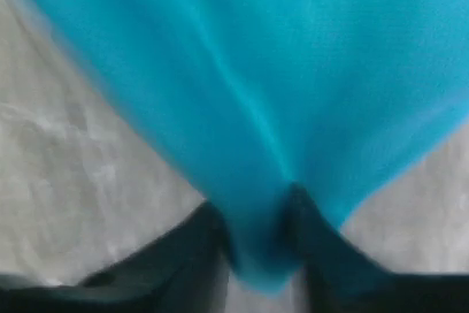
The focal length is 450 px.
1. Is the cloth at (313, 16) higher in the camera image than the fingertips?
Yes.
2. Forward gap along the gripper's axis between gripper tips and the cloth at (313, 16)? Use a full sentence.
Along the gripper's pointing direction, the cloth at (313, 16) lies ahead of the fingertips by 1.3 inches.
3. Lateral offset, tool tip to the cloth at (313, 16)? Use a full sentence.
Lining my fingers up with the cloth at (313, 16) takes a sideways move of 0.6 inches right.
